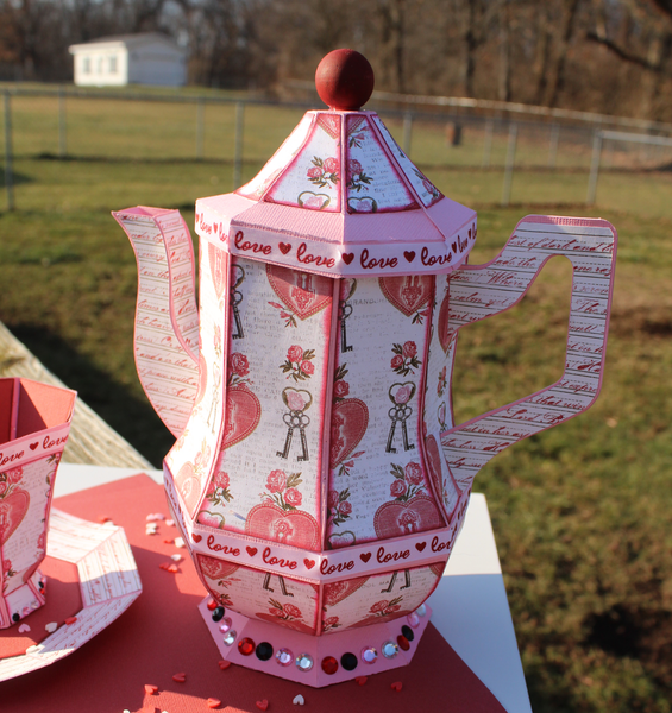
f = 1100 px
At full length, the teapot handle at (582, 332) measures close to 12 cm.
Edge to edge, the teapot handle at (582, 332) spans 7 cm.
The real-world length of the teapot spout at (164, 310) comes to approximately 10 cm.
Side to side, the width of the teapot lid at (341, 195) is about 10 cm.
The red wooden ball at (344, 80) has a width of 2 cm.
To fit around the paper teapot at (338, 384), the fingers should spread 17 cm.
